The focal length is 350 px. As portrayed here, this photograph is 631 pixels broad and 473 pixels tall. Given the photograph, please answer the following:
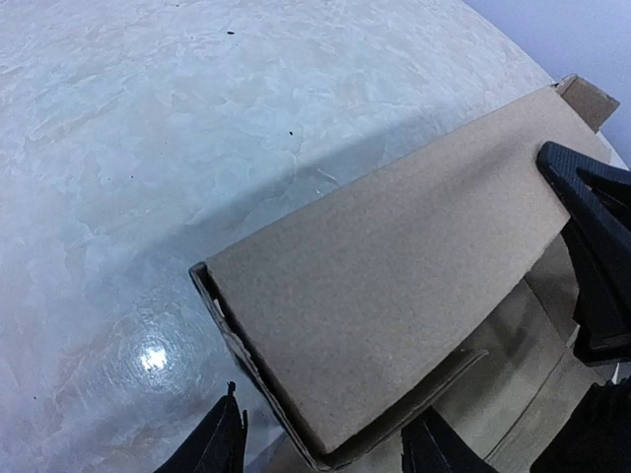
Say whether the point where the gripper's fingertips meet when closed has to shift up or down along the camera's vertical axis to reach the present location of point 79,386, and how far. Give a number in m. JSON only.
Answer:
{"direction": "down", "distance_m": 0.020}

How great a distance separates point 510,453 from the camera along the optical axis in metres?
0.17

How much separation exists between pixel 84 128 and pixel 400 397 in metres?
0.23

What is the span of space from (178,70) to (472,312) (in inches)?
9.88

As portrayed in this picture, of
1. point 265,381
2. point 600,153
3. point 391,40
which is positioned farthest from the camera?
point 391,40

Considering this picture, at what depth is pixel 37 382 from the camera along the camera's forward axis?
121 mm

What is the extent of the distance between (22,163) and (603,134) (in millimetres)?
755

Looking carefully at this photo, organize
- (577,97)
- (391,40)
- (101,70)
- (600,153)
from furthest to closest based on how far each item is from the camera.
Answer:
(391,40), (101,70), (577,97), (600,153)

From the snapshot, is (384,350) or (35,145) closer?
(384,350)

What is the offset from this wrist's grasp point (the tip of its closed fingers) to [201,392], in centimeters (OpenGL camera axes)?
(-5.4, -2.1, -5.0)

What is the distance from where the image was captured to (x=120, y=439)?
0.404 ft

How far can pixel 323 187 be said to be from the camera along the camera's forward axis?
0.21 meters

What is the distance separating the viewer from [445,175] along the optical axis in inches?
3.84

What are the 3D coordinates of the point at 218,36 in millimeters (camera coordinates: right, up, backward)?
(-84, 171, -256)

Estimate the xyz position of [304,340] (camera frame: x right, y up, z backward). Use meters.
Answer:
(-0.003, -0.023, -0.074)

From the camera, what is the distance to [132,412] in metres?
0.13

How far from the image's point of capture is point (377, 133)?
24.6 cm

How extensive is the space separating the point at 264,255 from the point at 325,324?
0.071 ft

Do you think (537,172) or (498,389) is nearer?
(537,172)

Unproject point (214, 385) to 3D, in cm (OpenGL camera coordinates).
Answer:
(-4.7, -6.9, -14.7)

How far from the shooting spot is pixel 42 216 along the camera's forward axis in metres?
0.16

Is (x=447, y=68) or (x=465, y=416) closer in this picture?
(x=465, y=416)

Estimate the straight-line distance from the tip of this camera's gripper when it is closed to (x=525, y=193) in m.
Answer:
0.09

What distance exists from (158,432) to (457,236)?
14.8 cm

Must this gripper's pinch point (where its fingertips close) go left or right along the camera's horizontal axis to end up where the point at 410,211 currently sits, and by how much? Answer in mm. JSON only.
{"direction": "right", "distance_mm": 24}

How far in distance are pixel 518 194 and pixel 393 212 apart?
4.6cm

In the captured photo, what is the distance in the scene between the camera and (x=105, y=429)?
12.3cm
